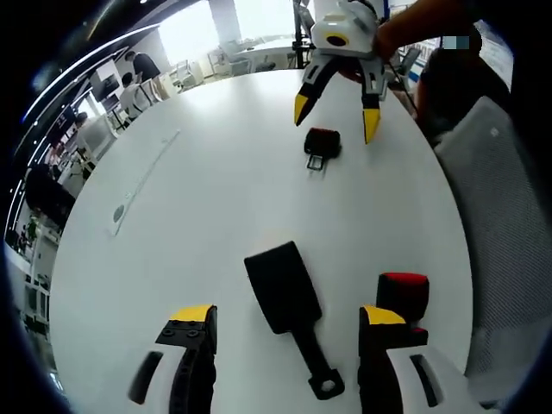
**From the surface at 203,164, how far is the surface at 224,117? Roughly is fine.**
153 millimetres

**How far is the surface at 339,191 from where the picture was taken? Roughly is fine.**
215 millimetres

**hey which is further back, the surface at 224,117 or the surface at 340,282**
the surface at 224,117

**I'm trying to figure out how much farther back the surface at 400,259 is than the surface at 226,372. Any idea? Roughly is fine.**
38 millimetres

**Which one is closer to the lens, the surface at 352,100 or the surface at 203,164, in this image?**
the surface at 203,164

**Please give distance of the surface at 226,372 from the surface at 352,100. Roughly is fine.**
521 millimetres

